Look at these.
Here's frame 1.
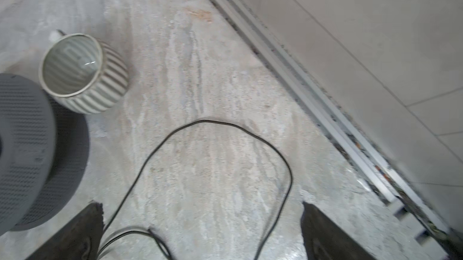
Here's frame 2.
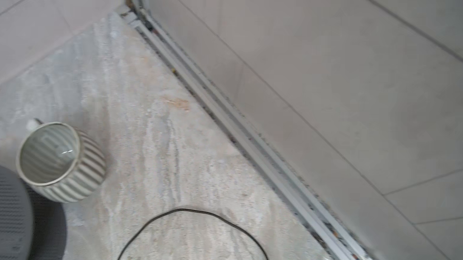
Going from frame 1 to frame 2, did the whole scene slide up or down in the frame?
down
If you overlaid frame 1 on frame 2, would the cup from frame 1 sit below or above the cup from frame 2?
above
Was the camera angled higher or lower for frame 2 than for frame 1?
higher
